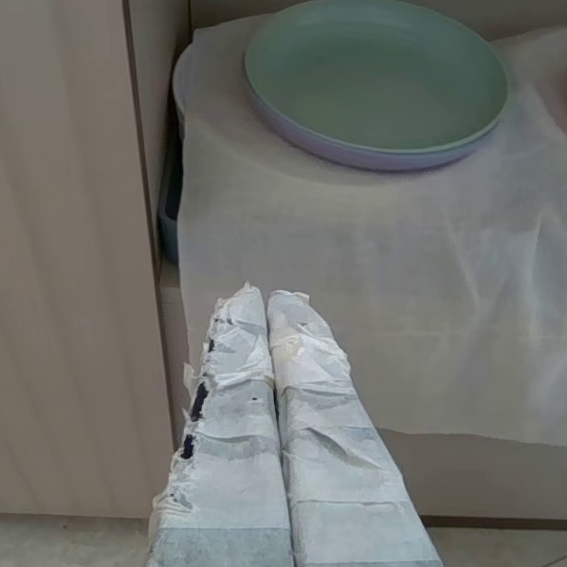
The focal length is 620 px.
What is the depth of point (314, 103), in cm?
44.7
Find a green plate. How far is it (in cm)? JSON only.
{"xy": [378, 74], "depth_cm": 47.6}
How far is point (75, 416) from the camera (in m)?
0.519
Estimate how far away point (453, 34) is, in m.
0.478
